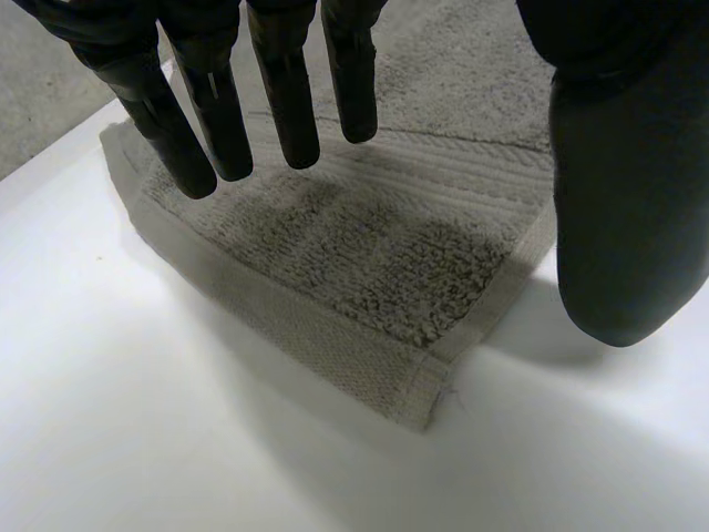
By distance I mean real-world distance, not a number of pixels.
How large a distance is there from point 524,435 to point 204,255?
0.14m

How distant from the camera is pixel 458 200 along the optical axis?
0.476ft

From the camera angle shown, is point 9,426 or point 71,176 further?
point 71,176

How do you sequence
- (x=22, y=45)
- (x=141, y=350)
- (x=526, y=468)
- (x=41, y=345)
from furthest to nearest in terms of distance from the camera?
(x=22, y=45)
(x=41, y=345)
(x=141, y=350)
(x=526, y=468)

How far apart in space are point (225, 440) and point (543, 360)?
0.09 m

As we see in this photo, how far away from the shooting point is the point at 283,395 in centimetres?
13.1

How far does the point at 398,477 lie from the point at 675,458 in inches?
2.27

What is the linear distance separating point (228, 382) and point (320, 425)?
3.9cm

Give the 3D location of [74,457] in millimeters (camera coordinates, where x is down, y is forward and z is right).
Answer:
(66, 151, -98)

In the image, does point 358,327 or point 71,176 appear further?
point 71,176

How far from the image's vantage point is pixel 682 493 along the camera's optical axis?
8.3 cm

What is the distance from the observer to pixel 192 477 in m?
0.13

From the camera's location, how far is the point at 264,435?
125mm

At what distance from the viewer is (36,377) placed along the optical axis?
0.19 metres

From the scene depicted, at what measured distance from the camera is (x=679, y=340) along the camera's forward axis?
0.10 m

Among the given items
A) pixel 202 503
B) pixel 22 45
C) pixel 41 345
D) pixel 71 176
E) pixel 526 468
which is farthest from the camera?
pixel 22 45

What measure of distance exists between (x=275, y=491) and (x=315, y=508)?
13 millimetres

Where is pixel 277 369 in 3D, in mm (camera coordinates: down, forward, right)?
(32, 137, -25)

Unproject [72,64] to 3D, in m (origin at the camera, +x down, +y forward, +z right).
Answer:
(-0.243, 0.510, -0.335)

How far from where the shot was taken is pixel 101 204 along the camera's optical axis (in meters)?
0.29

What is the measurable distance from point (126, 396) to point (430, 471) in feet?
0.38

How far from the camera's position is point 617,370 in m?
0.10

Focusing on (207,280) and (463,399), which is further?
(207,280)
